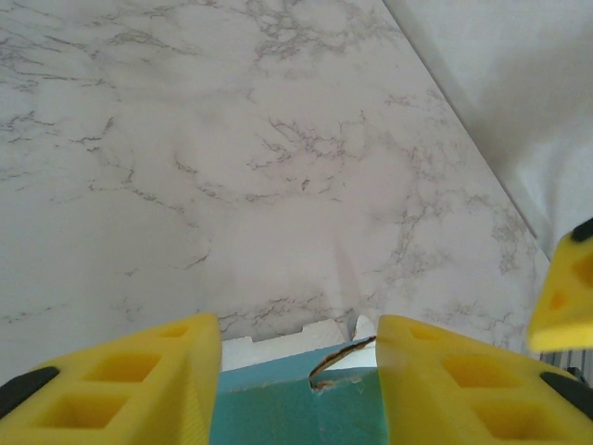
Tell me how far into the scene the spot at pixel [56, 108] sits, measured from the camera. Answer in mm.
201 mm.
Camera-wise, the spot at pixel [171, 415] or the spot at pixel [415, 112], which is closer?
The spot at pixel [171, 415].
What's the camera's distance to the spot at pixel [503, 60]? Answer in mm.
576 mm.
